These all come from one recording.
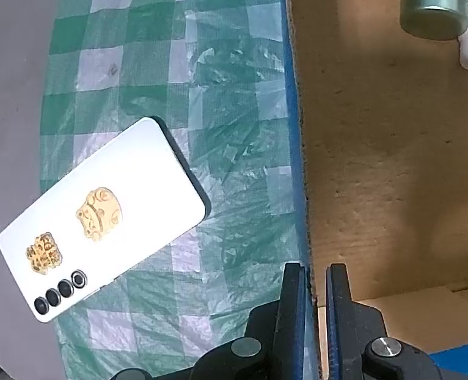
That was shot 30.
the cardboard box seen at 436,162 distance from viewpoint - 21.2 centimeters
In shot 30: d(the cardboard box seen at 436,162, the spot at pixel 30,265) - 28.8 centimeters
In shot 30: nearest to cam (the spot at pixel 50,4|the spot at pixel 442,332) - the spot at pixel 442,332
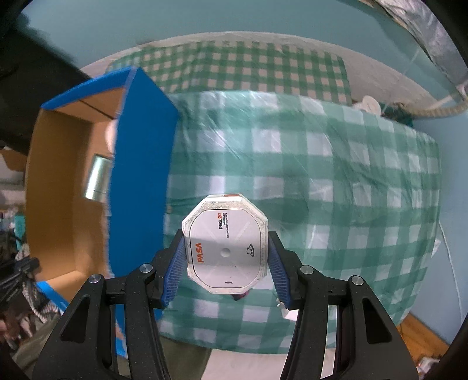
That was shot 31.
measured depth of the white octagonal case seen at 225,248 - 11.0 centimeters
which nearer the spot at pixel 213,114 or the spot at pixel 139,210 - the spot at pixel 139,210
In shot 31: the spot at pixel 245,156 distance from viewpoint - 23.8 centimeters
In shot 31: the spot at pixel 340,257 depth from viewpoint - 21.5 centimeters
